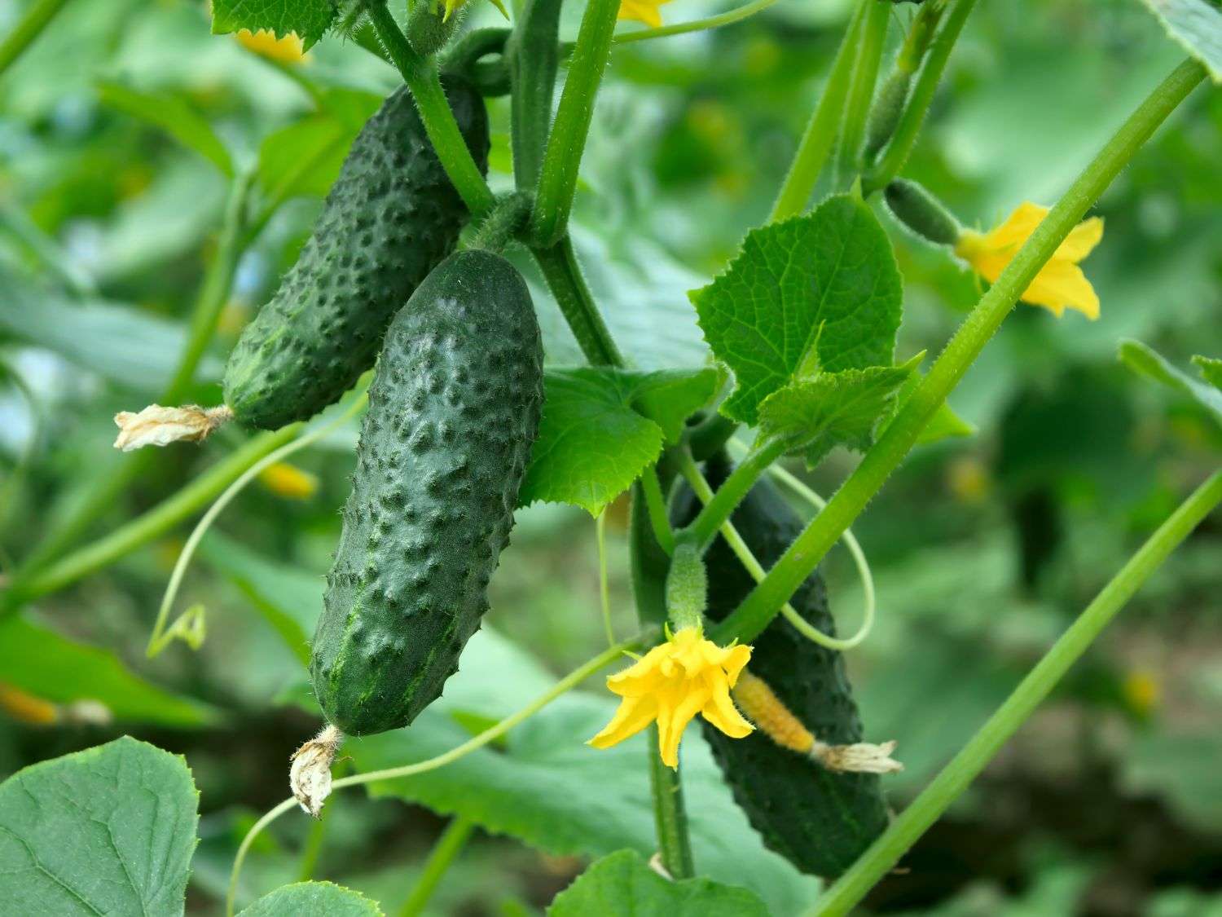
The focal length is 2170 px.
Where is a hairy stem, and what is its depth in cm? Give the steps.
Pixel: (955, 359)
Edges: (725, 642), (1194, 60)
Apparent span = sqrt((1194 - 725)**2 + (642 - 60)**2) = 747 px
Real span ~ 16.0 cm
Distance = focal length * real span / apparent span = 2170 * 16.0 / 747 = 46.5 cm
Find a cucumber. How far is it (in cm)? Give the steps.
Pixel: (428, 491)
Edges: (362, 734), (494, 257)
Apparent span = sqrt((494 - 362)**2 + (734 - 257)**2) = 495 px
Real span ~ 9.9 cm
Distance = focal length * real span / apparent span = 2170 * 9.9 / 495 = 43.4 cm
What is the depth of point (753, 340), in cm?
46.3
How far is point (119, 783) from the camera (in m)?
0.478
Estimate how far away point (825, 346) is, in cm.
46.3
